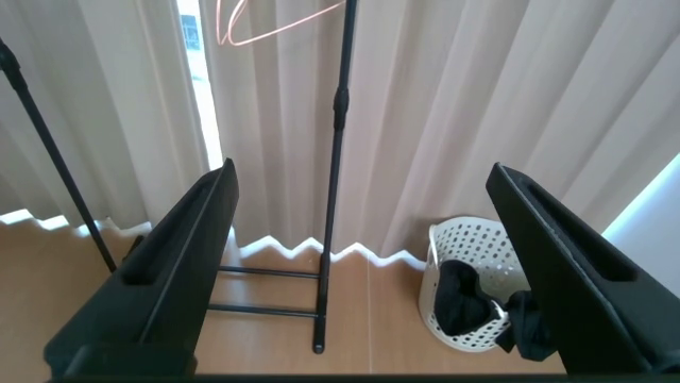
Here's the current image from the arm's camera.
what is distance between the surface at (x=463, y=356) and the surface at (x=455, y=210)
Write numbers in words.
fifty-one centimetres
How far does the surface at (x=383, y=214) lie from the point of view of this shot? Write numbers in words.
one hundred twenty-eight centimetres
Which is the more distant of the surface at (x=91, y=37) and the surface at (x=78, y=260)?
the surface at (x=78, y=260)
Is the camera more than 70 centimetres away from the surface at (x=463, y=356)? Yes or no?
yes
